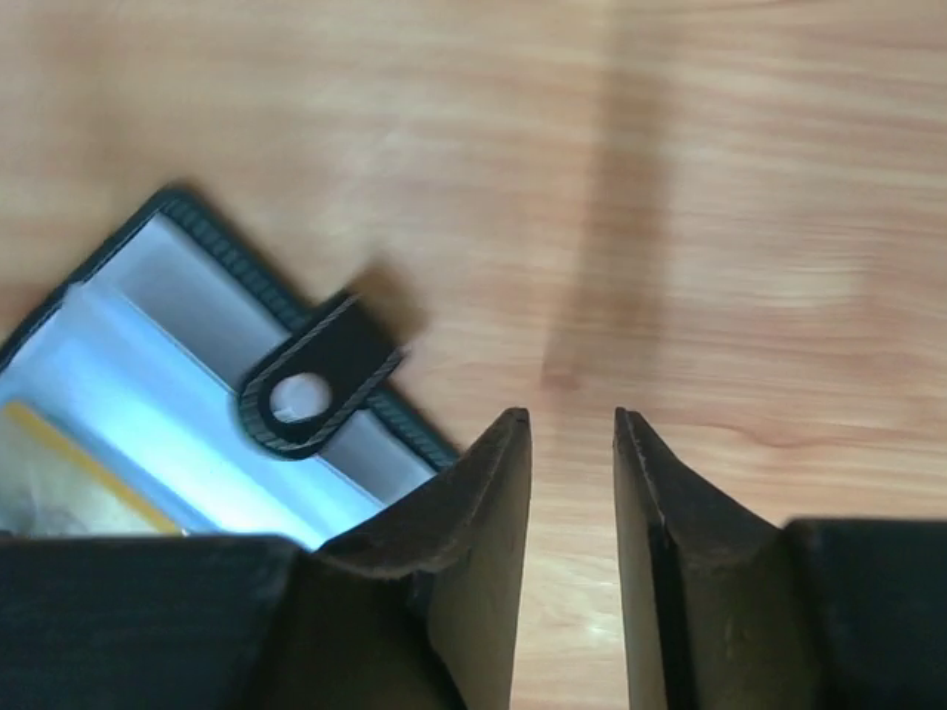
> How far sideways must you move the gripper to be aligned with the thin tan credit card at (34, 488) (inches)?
5.6 inches left
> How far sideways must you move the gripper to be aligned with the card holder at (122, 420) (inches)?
4.3 inches left
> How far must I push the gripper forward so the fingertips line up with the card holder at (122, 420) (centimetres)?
0.8 centimetres
